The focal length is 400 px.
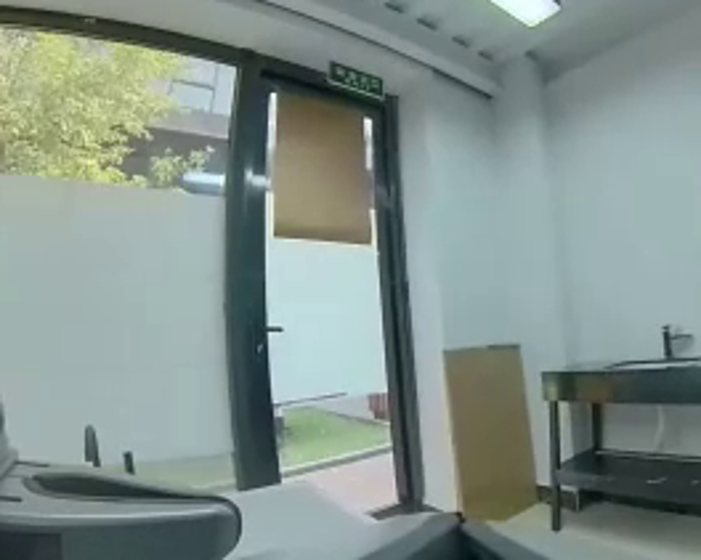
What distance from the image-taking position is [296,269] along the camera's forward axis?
2.078 m

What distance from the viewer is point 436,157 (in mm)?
2202

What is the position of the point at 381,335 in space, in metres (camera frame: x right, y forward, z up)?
(0.163, 2.215, -0.309)

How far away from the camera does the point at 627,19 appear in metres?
1.759

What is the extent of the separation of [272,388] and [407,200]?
1.281 m

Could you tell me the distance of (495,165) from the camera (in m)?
2.427

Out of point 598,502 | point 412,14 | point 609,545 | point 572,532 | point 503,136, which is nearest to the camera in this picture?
point 609,545

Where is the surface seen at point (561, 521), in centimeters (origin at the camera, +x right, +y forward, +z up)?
(100.5, 159.7, -122.6)

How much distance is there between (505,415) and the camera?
2025mm

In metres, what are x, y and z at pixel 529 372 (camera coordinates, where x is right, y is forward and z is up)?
(1.037, 2.136, -0.548)

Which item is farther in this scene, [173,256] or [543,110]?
[543,110]

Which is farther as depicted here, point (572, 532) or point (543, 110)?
point (543, 110)

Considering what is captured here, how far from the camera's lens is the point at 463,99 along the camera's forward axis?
2414 mm

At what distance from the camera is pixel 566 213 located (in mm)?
2146

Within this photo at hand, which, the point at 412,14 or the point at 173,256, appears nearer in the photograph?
the point at 173,256

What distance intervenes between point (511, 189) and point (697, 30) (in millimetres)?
1419

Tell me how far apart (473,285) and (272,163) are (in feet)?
4.148

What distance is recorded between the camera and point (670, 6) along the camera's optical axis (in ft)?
4.987

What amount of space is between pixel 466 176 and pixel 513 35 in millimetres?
965

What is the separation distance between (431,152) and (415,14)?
2.731 feet

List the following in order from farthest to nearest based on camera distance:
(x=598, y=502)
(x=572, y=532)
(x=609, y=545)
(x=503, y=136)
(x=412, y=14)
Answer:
(x=503, y=136)
(x=412, y=14)
(x=598, y=502)
(x=572, y=532)
(x=609, y=545)

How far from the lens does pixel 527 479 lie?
6.522 ft

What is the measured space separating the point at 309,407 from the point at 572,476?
1.332m
